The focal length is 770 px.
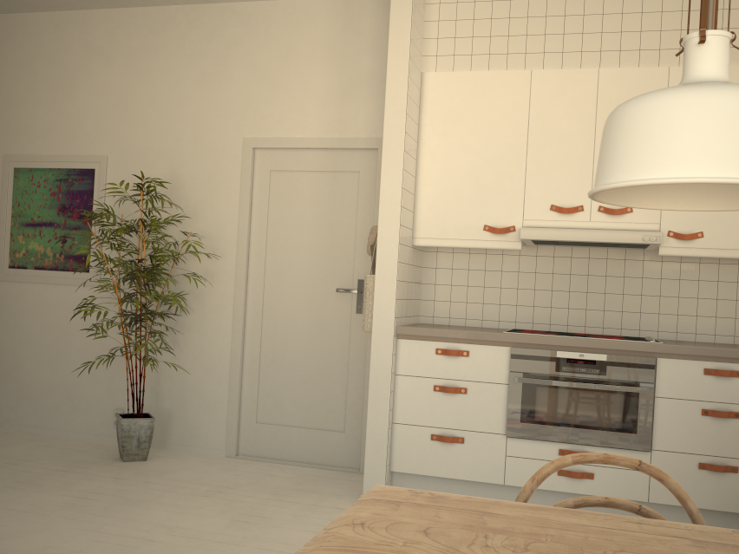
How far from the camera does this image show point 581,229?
153 inches

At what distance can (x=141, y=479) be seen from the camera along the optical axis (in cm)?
422

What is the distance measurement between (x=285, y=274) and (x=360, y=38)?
4.98 ft

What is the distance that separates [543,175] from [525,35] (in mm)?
758

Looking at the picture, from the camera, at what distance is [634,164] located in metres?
0.77

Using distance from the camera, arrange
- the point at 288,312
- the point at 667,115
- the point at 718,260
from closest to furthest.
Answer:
the point at 667,115 → the point at 718,260 → the point at 288,312

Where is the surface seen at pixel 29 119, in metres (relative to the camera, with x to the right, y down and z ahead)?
(-2.35, -1.09, 5.36)

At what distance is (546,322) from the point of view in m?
4.35

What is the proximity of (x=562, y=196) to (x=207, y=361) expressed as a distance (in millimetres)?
2432

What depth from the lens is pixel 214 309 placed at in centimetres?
492

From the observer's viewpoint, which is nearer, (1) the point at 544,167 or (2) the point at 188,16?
(1) the point at 544,167

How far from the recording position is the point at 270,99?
4.87m

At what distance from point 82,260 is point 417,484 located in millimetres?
2753

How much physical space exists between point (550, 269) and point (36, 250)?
3438mm

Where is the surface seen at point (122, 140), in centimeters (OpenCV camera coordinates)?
(-164, -91, 515)

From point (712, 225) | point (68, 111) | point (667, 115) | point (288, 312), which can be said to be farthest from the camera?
point (68, 111)

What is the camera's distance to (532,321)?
4375mm

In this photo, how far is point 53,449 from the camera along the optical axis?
4817 mm

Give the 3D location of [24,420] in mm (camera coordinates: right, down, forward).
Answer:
(-2373, 986, 5292)

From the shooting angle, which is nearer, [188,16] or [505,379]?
[505,379]

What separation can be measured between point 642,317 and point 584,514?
319 centimetres

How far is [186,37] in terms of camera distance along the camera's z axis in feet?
16.6

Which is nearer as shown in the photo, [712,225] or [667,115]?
[667,115]
